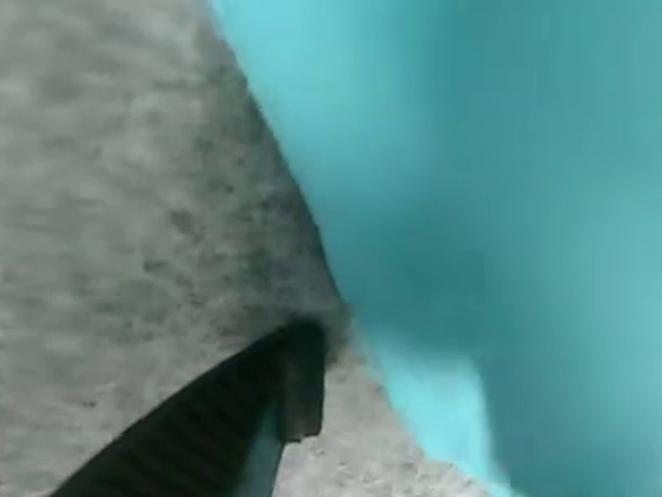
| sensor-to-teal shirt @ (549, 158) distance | 9 centimetres |
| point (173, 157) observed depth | 9 centimetres |
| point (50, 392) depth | 12 centimetres |
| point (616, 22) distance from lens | 8 centimetres |
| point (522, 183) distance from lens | 9 centimetres |
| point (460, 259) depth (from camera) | 10 centimetres |
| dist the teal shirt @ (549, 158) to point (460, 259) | 2 centimetres |
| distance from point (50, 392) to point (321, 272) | 5 centimetres |
